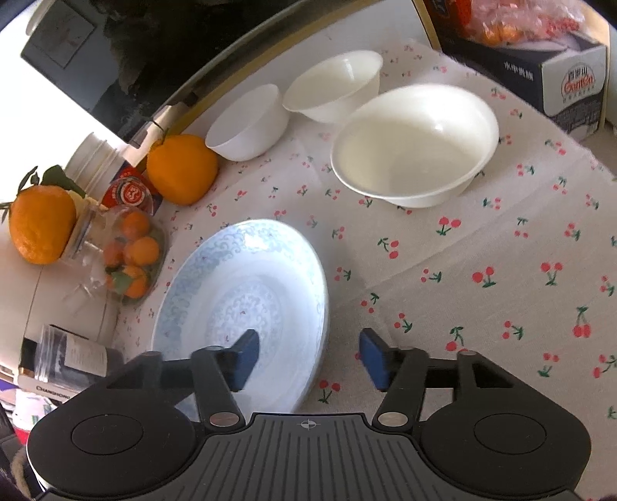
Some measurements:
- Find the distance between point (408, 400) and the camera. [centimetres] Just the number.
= 6.4
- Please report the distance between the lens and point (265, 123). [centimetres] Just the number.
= 26.8
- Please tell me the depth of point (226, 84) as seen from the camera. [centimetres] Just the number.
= 31.7
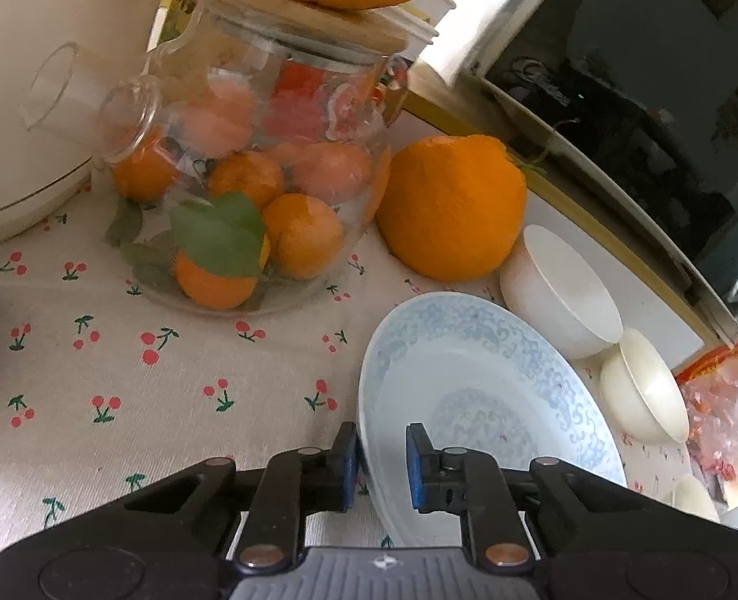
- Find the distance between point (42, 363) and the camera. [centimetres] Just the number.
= 11.4
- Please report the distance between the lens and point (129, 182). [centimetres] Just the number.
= 14.3
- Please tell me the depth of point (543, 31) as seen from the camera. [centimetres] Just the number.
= 19.2
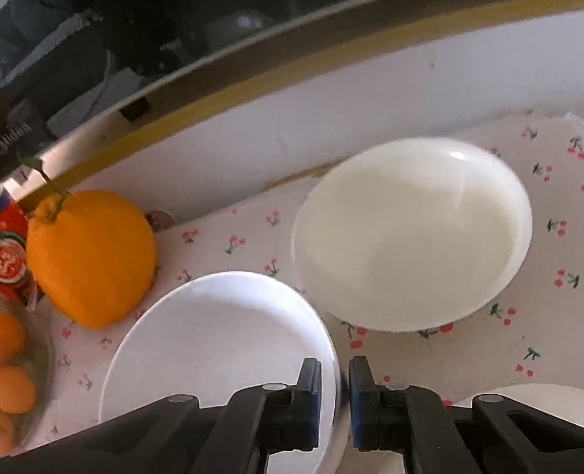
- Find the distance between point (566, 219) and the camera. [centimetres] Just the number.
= 19.5
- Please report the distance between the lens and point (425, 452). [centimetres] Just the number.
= 6.2
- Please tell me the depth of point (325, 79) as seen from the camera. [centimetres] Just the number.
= 26.1
